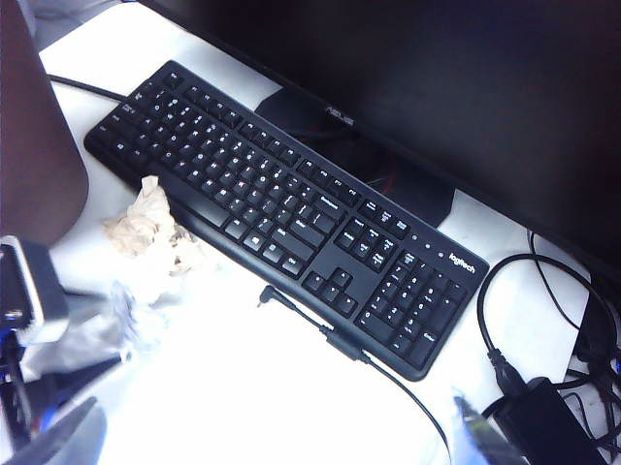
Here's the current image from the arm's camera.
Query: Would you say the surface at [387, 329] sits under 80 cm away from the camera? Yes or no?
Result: Yes.
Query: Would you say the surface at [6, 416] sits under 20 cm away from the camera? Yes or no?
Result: No.
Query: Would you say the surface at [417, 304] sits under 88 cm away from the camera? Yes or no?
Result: Yes.
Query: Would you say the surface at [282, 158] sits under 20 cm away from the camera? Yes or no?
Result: No.
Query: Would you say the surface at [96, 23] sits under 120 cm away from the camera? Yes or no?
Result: Yes.
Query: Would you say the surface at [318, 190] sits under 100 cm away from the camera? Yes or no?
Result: Yes.
